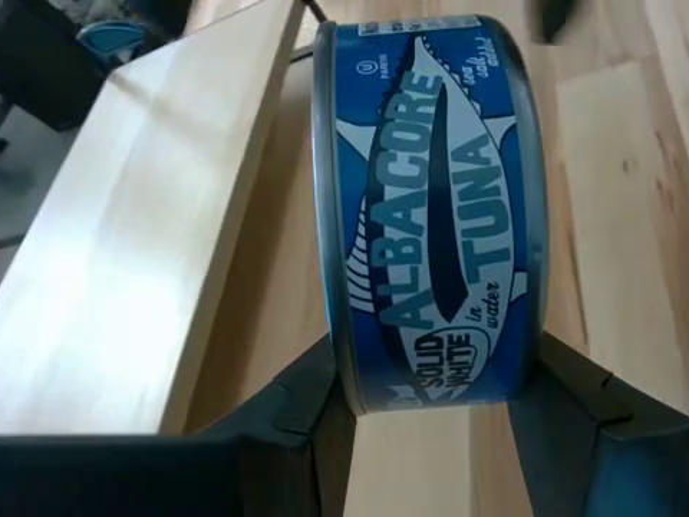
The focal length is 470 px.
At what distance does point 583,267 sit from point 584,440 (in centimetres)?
12.7

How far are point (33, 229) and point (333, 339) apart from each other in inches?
13.50

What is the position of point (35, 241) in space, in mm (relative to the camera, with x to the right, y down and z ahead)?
(-207, -11, 330)

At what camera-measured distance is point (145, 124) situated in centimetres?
32.6

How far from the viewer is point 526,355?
74 mm

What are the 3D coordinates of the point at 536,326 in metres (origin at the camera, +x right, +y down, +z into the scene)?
(0.031, 0.011, 0.073)

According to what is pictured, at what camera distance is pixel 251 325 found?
0.823 ft

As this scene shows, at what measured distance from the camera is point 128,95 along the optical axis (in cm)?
36.5

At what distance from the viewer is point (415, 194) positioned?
0.225 feet

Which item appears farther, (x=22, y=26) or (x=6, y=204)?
(x=6, y=204)

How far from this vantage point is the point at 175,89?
0.327m

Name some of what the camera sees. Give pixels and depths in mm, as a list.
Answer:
- blue-labelled albacore tuna tin (434, 201): 68 mm

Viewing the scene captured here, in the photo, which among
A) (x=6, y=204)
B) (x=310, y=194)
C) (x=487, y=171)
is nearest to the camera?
(x=487, y=171)

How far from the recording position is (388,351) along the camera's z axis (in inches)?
2.88

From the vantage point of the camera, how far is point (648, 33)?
0.201 meters

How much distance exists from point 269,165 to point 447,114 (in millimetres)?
250

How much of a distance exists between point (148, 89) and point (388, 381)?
0.342 metres

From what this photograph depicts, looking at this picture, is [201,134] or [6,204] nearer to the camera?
[201,134]
